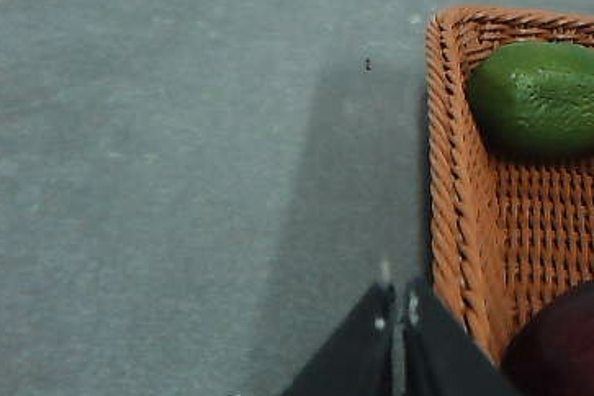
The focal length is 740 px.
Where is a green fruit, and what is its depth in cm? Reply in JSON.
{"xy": [545, 100], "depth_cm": 34.9}
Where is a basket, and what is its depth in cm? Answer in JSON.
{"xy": [521, 231], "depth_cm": 32.6}
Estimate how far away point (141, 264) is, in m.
0.299
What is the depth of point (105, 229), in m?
0.313
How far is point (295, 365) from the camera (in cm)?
26.3
